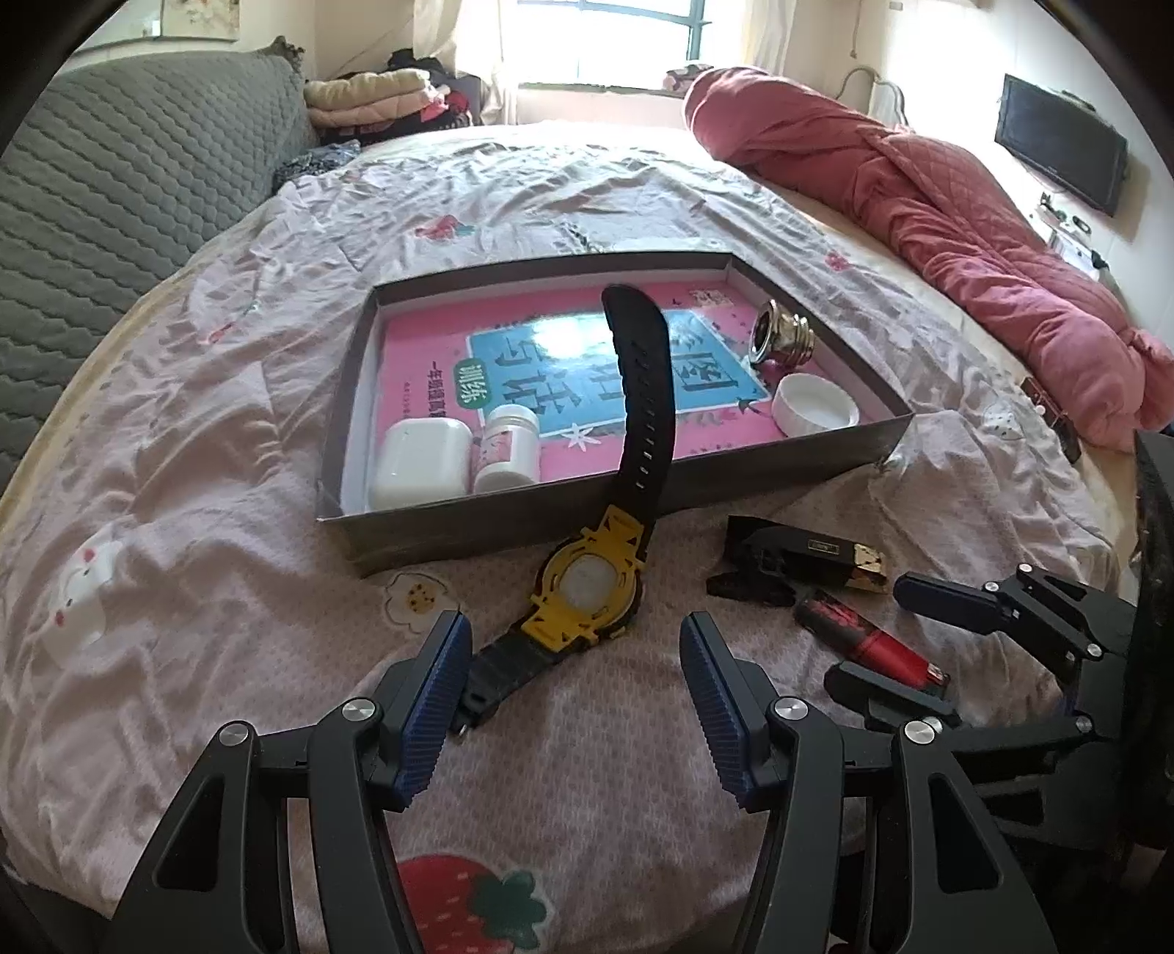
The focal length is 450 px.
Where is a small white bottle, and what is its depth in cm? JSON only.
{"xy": [507, 448], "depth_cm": 18.1}
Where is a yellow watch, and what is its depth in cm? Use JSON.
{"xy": [588, 595], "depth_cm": 17.3}
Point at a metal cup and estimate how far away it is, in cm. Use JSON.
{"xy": [786, 342], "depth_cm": 24.5}
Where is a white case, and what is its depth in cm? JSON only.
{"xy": [419, 474], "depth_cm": 17.9}
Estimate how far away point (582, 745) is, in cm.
14.0
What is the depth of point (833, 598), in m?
0.18
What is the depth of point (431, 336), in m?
0.29
